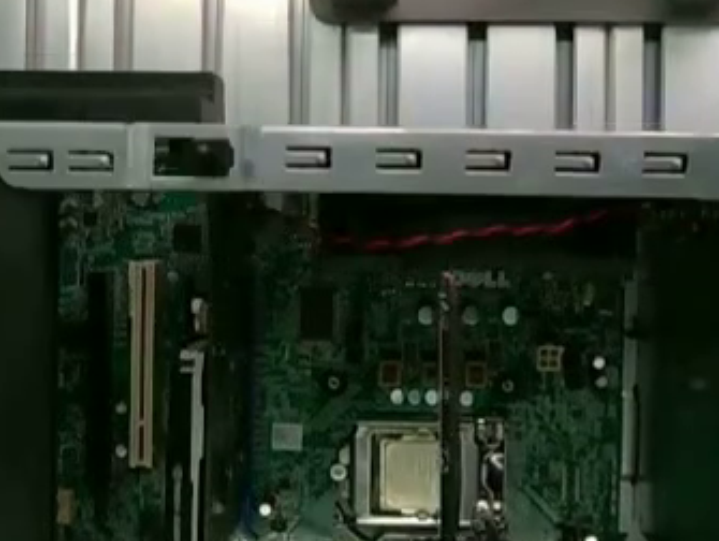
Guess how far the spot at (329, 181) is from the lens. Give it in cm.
Approximately 20.9cm.

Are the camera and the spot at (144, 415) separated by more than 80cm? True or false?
false

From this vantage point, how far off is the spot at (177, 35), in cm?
Maybe 37.9cm.

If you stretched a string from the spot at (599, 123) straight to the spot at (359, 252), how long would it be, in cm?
Straight line: 12.2cm.

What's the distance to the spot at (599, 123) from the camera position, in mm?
The spot at (599, 123) sits about 375mm away.

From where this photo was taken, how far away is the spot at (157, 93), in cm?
Approximately 23.9cm.

